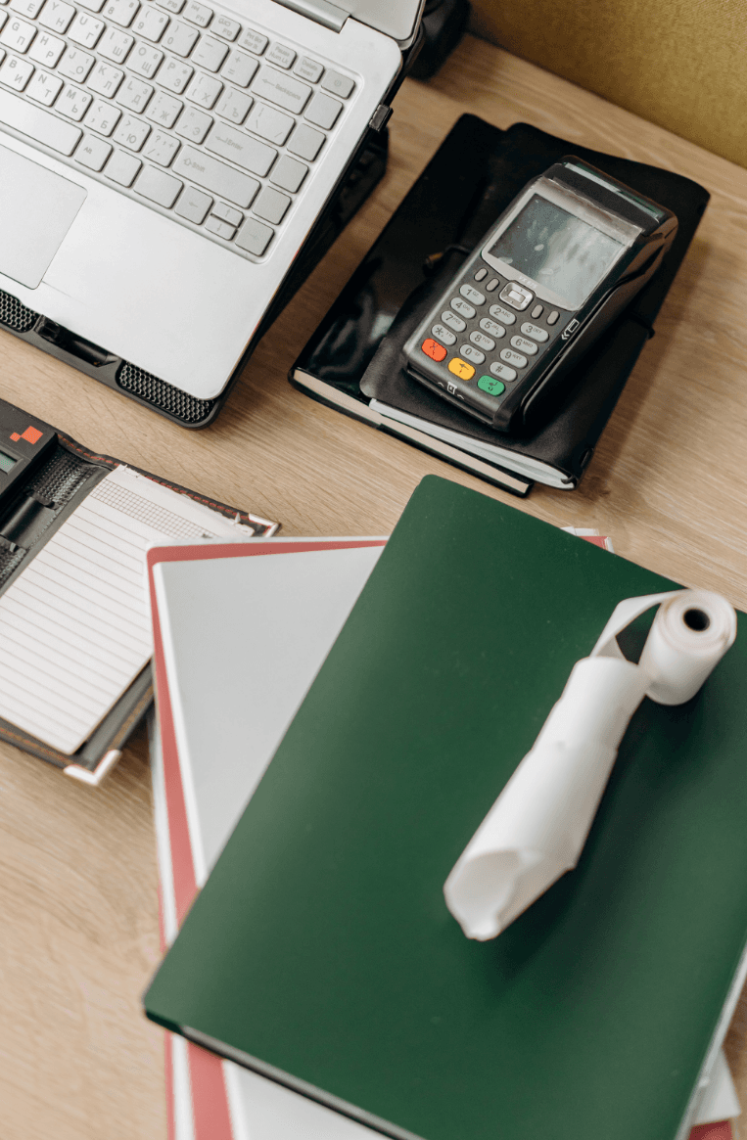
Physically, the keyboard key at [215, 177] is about 4.5 cm in length.
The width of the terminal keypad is 5.4 cm.
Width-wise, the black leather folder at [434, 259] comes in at 16.2 cm.
